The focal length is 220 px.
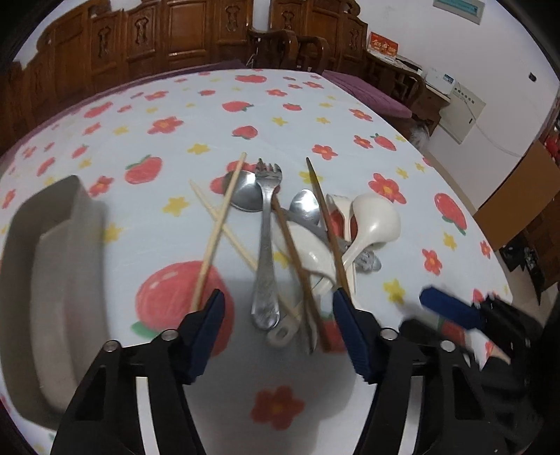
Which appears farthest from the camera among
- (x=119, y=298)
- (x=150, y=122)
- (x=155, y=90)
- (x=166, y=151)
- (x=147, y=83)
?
(x=147, y=83)

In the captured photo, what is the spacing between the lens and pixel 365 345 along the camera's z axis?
0.071 meters

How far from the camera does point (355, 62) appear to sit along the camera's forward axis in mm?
1029

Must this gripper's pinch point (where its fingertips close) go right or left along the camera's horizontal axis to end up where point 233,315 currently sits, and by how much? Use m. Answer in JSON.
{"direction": "left", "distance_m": 0.033}

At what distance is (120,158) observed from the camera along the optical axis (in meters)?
0.212

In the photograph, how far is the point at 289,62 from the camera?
54.0 centimetres

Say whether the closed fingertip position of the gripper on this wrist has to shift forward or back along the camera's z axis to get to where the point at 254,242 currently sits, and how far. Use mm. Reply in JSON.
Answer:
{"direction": "forward", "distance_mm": 50}

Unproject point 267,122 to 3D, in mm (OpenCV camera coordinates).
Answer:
(-18, -175, 293)

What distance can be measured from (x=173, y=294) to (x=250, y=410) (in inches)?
4.00

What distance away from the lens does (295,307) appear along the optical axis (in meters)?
0.155

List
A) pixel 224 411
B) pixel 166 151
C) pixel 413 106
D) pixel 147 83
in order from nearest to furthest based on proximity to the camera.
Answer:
1. pixel 224 411
2. pixel 166 151
3. pixel 147 83
4. pixel 413 106

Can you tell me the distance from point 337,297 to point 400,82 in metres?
1.386

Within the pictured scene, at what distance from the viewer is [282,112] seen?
1.050 feet

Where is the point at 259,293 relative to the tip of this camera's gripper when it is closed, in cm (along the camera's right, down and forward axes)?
(-1.5, 0.5, 2.1)

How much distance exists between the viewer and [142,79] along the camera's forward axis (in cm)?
66.8

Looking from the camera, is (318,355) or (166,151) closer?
(318,355)

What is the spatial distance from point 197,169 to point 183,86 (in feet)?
1.049

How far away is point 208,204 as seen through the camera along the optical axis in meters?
0.194

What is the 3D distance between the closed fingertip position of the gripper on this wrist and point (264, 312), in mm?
26

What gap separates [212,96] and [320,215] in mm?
328

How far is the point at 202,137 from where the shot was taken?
0.251 m

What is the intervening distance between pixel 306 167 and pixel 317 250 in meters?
0.121

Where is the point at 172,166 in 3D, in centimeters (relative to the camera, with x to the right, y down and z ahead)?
(-12.2, -8.1, 21.5)

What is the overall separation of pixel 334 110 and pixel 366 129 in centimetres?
7.9

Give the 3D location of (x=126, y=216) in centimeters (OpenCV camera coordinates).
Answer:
(-15.0, -2.2, 17.2)

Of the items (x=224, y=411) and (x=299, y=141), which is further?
(x=299, y=141)

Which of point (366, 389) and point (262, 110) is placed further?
point (262, 110)
